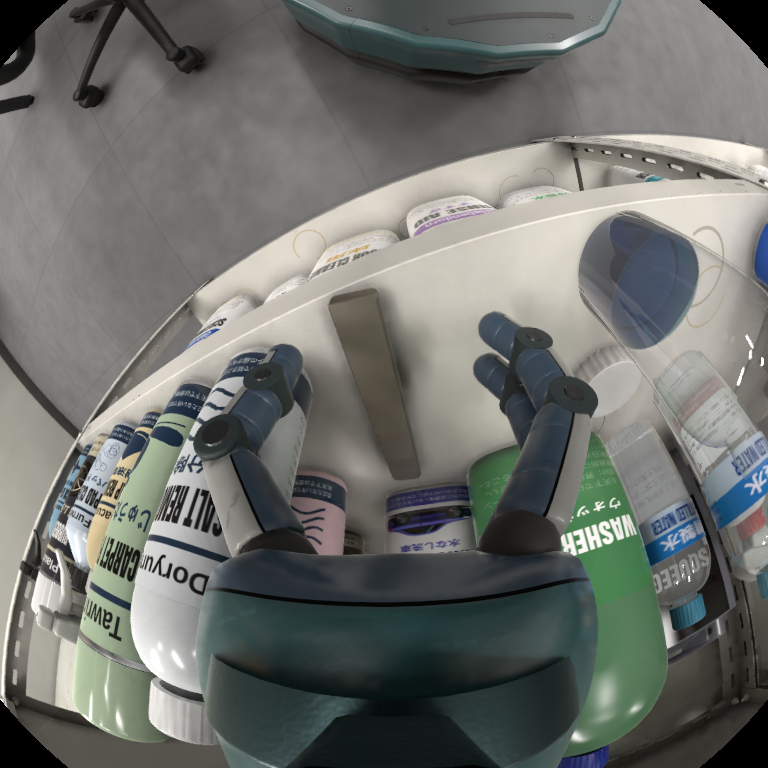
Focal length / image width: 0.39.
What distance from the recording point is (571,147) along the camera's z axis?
1.161 ft

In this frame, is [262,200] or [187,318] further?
[187,318]

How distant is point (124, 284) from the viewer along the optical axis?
24.49 inches

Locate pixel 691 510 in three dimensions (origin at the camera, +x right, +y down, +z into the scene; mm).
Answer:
(244, 101, 131)

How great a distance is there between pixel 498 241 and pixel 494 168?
44.3 cm

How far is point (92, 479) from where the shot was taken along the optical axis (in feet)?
0.530

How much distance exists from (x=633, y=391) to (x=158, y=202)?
910 millimetres

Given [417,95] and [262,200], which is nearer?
[417,95]

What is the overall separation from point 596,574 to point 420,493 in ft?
0.543

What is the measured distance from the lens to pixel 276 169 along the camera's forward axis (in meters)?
0.480

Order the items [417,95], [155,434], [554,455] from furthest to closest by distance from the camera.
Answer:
1. [417,95]
2. [155,434]
3. [554,455]

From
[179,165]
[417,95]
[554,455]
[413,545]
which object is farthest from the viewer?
[179,165]

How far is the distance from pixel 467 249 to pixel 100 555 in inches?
9.27

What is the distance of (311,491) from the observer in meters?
0.229

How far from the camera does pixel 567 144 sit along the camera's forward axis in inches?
13.60

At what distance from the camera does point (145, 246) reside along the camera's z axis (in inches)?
21.95

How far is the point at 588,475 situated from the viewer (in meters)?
0.178

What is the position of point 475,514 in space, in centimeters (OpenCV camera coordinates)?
(7.1, 10.1, 21.0)

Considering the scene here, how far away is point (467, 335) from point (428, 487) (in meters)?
0.160

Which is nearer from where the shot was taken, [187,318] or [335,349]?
[335,349]

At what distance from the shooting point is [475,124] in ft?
1.355

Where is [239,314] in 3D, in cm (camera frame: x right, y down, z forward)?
(-27.9, -13.4, 52.3)

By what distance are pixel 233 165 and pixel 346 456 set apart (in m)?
0.639
